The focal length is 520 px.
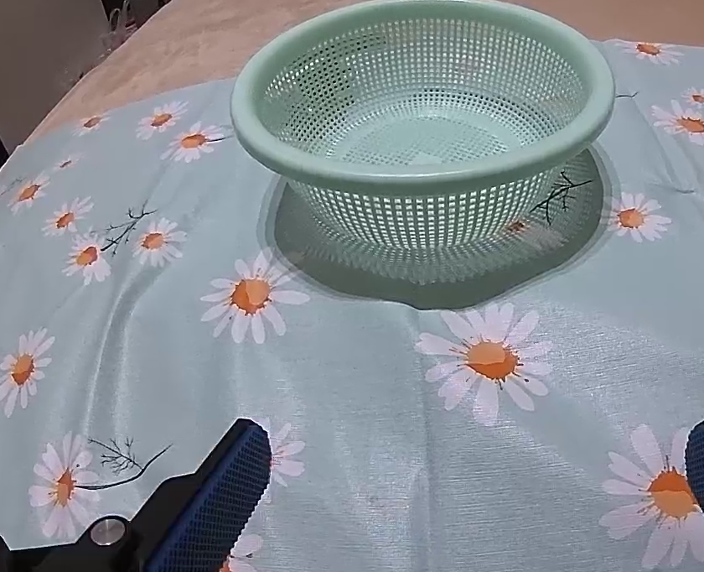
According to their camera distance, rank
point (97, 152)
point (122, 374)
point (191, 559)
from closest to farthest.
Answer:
point (191, 559) → point (122, 374) → point (97, 152)

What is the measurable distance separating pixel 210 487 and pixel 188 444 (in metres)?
0.156

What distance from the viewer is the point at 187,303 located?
287mm

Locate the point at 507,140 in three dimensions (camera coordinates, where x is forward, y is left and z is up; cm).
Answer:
(32.6, -10.2, 9.9)

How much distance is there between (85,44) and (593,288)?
2.299 meters

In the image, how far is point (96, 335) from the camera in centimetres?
29.1

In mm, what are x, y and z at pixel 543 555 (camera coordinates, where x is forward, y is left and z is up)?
(169, -68, -105)

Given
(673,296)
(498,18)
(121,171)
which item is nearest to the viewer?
(673,296)

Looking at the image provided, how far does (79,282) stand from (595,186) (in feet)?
1.149

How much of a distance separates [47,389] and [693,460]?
32.4cm

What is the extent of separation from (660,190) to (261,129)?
233mm

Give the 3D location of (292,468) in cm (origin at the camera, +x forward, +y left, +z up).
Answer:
(21.5, 2.9, -7.8)

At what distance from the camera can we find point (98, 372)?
0.893 feet

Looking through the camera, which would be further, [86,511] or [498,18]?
[498,18]

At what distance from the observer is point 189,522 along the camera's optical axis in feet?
0.266

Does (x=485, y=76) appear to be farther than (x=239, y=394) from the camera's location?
Yes

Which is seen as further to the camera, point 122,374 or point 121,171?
point 121,171

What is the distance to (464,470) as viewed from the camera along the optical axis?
0.195 metres

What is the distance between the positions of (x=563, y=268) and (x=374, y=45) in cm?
22.0

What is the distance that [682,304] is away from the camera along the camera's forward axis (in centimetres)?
21.3

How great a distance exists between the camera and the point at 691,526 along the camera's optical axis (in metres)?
0.153

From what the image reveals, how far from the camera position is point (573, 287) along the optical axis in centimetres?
23.6

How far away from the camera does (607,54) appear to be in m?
0.391
